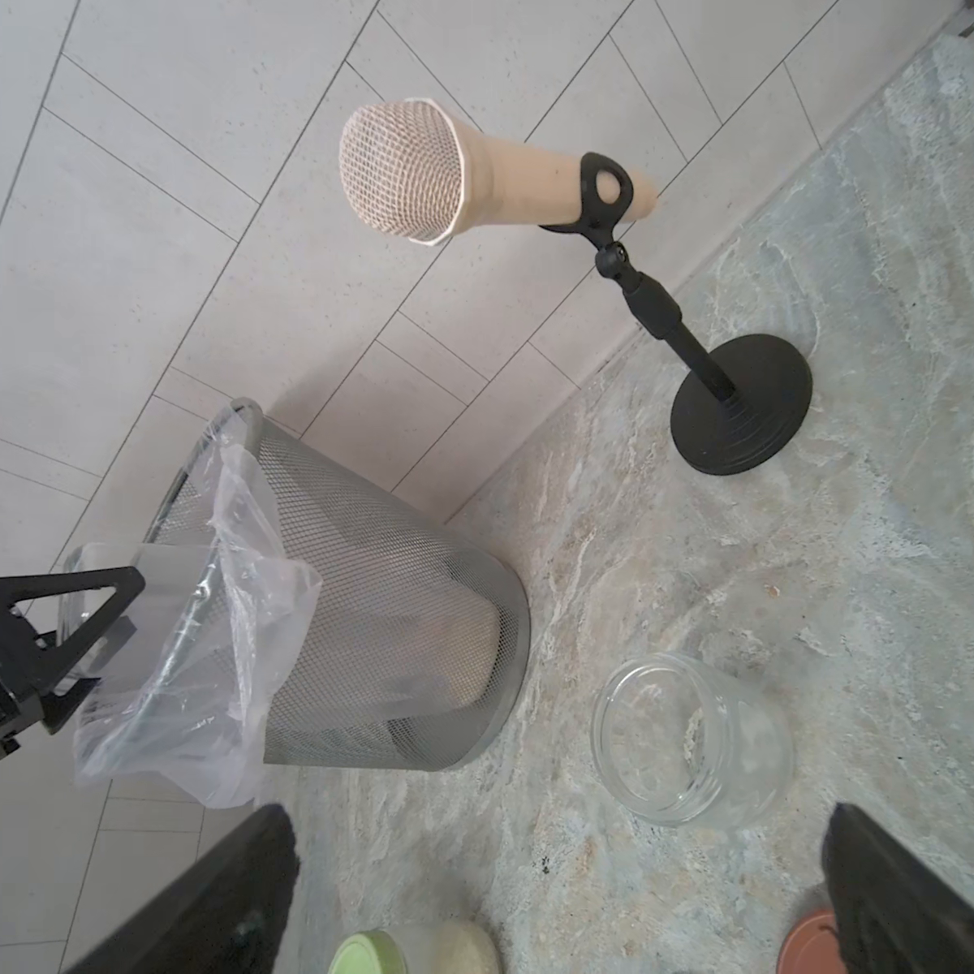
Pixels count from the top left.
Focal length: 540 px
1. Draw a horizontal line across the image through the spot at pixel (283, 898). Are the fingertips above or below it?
The fingertips appear above the spot at pixel (283, 898) in the image.
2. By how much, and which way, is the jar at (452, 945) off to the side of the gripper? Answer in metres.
The sideways correction needed to align the end effector with the jar at (452, 945) is 0.073 metres left.
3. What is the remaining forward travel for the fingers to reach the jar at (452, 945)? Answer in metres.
Counting only the direction the gripper points, the jar at (452, 945) is ahead of the jaw tips by 0.165 metres.
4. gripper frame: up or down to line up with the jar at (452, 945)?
For pointing at the jar at (452, 945), the required vertical shift in gripper coordinates is down.
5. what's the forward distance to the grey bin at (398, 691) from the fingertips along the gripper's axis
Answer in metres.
The gripper's remaining advance to be level with the grey bin at (398, 691) is 0.271 metres.
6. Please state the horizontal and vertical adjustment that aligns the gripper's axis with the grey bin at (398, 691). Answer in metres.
To line the gripper up with the grey bin at (398, 691) in its own frame, it should move 0.125 metres left and 0.226 metres down.
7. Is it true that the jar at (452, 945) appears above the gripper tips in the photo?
No.
